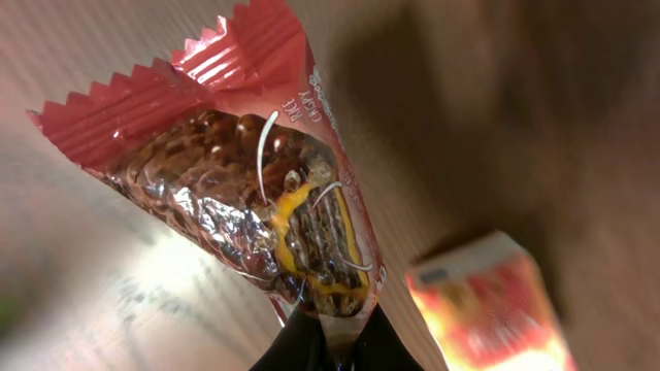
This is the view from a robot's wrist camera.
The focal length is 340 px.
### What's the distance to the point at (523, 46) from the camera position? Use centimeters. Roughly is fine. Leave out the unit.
14

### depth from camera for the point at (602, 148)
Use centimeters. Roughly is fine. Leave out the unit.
15

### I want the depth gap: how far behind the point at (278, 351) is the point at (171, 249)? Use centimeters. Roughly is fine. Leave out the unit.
12

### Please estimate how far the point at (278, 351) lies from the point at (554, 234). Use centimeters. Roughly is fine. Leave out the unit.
16

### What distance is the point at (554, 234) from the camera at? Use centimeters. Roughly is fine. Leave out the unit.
17

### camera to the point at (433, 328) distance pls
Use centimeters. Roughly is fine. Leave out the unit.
15

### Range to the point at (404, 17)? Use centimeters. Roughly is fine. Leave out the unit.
14

